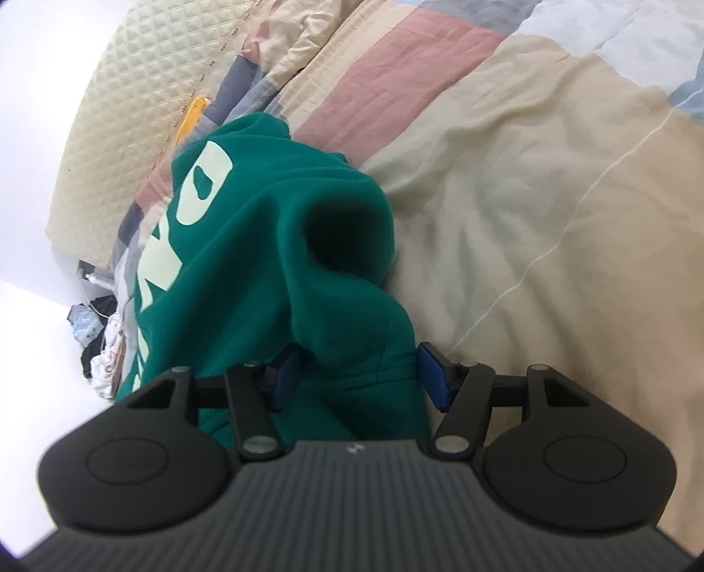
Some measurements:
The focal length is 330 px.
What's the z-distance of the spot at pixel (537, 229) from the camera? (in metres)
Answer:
0.134
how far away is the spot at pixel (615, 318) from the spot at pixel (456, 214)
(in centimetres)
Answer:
10.3
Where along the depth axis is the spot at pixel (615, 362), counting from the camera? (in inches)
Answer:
3.5
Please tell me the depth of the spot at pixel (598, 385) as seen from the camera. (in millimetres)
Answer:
91
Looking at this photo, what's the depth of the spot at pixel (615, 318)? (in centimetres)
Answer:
9.4
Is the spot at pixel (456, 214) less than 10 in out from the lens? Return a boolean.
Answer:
true
